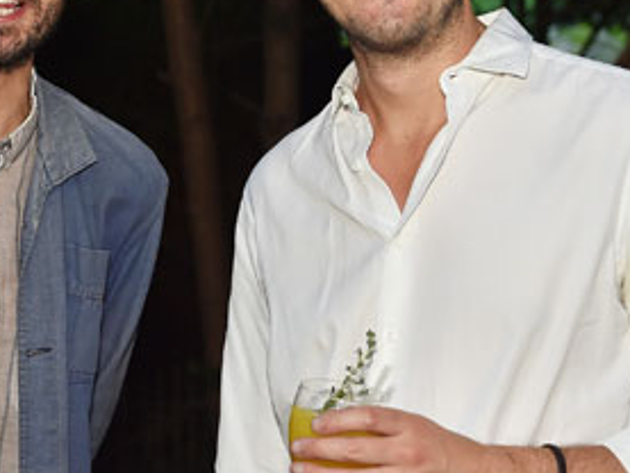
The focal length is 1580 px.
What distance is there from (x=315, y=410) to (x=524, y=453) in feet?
0.95

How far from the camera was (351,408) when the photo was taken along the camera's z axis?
2039 mm

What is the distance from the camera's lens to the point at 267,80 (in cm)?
590

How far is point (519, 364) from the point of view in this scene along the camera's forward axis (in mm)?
2225

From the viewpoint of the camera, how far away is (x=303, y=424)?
2201 mm

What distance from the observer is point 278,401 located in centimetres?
251

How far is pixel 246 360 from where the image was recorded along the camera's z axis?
263 cm

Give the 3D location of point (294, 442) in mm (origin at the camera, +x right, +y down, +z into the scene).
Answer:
(-29, 283, 2188)

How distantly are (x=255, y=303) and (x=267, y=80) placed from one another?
11.0ft

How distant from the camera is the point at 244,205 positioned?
8.77 ft

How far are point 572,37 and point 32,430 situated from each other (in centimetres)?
1041

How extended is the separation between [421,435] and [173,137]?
477 centimetres

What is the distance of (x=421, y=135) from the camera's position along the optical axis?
245cm

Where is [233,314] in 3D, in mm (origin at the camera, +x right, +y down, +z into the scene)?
(-137, 132, 2656)

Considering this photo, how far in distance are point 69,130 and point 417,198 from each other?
97 cm

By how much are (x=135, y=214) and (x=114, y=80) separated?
3292 millimetres

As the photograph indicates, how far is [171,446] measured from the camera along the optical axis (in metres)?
5.67

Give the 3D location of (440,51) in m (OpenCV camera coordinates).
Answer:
(0.19, -0.28, 2.42)
